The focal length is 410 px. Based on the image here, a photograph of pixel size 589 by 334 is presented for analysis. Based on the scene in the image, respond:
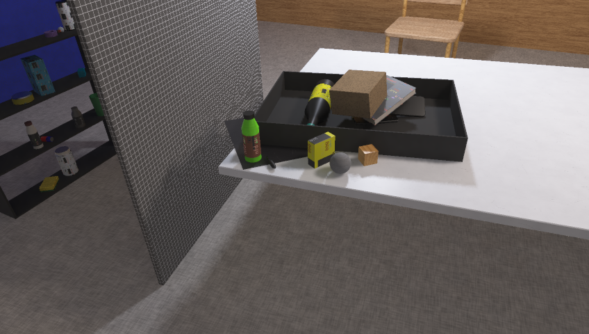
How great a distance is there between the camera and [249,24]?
75.82 inches

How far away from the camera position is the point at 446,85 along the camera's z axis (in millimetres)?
1413

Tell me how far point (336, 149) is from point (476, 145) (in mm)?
407

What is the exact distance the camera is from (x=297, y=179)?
1083 millimetres

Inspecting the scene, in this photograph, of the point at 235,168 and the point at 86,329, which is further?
the point at 86,329

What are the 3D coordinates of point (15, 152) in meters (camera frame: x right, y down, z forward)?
(-1.332, -0.071, 1.964)

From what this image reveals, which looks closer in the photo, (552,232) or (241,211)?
(552,232)

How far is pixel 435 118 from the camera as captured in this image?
1328 millimetres

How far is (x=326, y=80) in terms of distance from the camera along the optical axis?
1425 millimetres

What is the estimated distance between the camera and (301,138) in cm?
119.5

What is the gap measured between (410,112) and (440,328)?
2.383 feet

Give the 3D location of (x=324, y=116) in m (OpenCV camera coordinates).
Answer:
(0.092, -0.157, 1.281)

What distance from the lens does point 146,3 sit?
4.057 ft

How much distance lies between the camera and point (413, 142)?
112.3 cm

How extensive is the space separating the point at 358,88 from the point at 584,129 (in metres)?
0.708

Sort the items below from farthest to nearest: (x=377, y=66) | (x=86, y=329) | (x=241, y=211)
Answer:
1. (x=241, y=211)
2. (x=377, y=66)
3. (x=86, y=329)

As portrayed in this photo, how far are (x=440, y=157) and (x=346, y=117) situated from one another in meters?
0.345

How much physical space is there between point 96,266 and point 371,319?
3.597 feet

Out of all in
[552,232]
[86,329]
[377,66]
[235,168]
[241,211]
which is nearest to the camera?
[552,232]

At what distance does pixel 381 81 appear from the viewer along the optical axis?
1238mm

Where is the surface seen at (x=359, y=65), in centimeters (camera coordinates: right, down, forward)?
(27.7, -43.0, 175.2)

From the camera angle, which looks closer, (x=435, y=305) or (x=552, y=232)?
(x=552, y=232)

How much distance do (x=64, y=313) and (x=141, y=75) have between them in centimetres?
90.6
